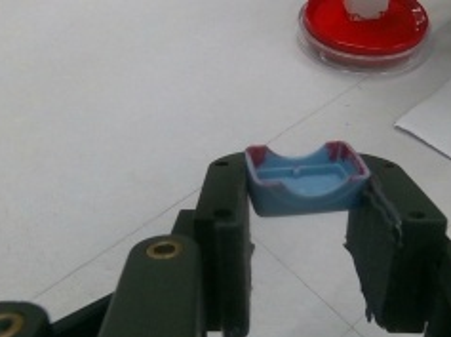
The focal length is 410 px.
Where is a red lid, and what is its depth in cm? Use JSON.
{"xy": [389, 35], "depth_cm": 24.4}
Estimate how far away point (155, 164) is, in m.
0.20
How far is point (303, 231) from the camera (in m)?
0.18
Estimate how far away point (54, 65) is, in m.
0.24
